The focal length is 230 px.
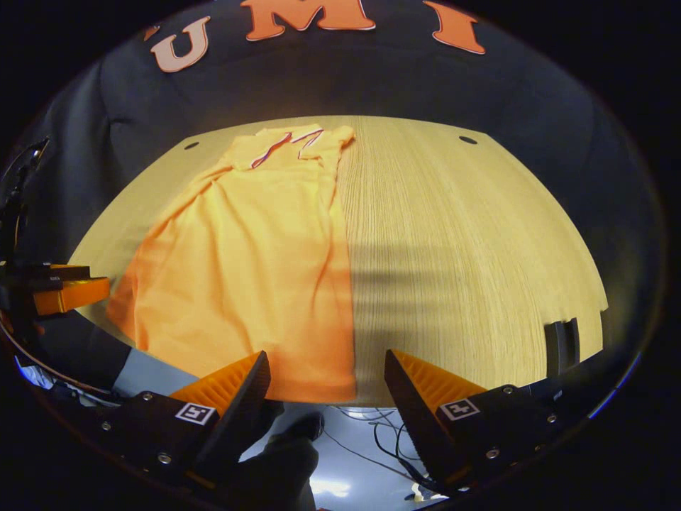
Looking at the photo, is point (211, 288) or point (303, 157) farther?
point (303, 157)

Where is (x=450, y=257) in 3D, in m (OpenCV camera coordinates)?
(0.118, 0.002, 0.224)

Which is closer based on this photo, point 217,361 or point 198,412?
point 198,412

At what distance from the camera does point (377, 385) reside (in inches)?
5.84

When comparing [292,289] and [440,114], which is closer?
[292,289]

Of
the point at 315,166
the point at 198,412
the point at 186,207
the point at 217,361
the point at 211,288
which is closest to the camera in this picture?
the point at 198,412

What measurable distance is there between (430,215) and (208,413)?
0.970 ft

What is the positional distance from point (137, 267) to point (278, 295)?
0.680ft

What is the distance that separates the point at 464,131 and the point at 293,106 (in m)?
0.54

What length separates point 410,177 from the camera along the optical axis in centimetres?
32.7

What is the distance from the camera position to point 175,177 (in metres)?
0.38

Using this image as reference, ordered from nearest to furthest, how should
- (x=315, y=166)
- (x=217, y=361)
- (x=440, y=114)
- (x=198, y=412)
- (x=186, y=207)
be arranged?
(x=198, y=412) → (x=217, y=361) → (x=186, y=207) → (x=315, y=166) → (x=440, y=114)

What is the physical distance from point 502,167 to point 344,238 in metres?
0.44

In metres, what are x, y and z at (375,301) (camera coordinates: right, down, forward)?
(0.032, 0.046, 0.197)

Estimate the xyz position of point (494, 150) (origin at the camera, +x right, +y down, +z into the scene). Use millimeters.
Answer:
(423, -323, 446)

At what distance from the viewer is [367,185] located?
1.019 feet

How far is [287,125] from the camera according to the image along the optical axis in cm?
53.7

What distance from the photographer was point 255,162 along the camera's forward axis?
35.1cm

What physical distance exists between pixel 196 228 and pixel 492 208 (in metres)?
0.41

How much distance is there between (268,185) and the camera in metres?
0.31

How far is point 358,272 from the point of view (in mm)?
216

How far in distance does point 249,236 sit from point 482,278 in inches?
10.20

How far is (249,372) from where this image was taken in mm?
109
